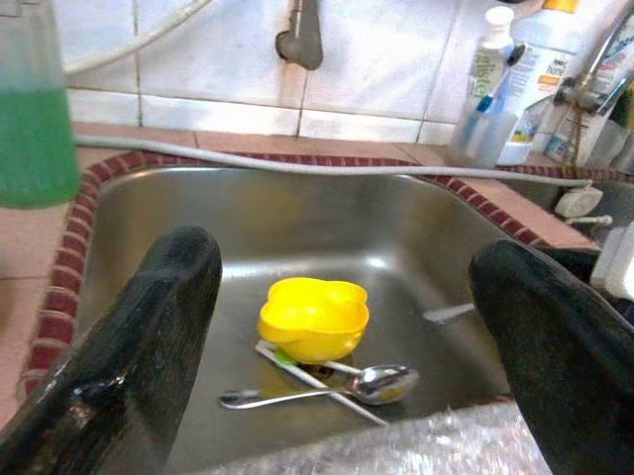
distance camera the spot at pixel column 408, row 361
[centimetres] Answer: 42.9
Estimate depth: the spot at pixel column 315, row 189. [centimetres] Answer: 45.9
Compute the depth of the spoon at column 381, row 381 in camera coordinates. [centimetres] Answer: 37.0
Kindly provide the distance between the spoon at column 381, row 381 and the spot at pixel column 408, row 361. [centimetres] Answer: 7.0
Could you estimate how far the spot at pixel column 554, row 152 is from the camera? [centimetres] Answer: 66.8
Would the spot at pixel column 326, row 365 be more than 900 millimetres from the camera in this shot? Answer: no
